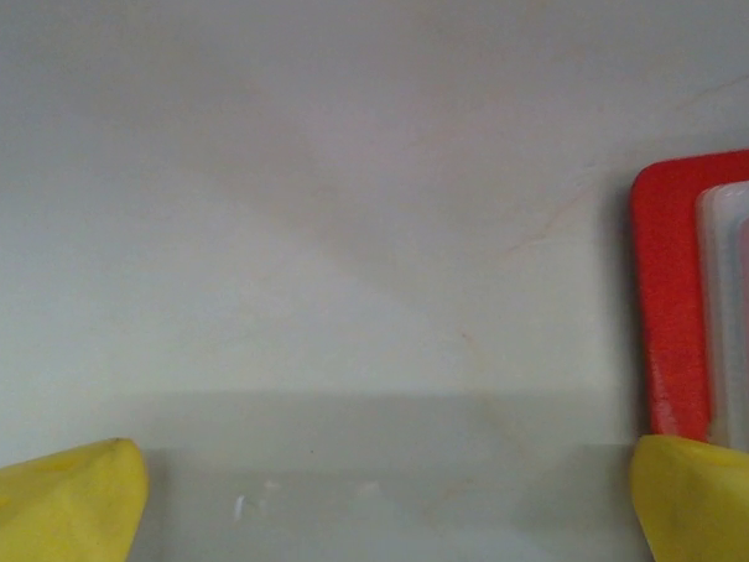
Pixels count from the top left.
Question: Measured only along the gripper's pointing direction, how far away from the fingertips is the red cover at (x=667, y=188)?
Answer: 0.9 in

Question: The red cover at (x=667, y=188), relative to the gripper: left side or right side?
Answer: Right

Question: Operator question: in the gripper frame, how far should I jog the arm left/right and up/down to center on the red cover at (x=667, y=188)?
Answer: 2.2 in right, 1.9 in up

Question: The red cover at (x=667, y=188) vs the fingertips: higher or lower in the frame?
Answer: Higher

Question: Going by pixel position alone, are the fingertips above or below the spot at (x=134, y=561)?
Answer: Above

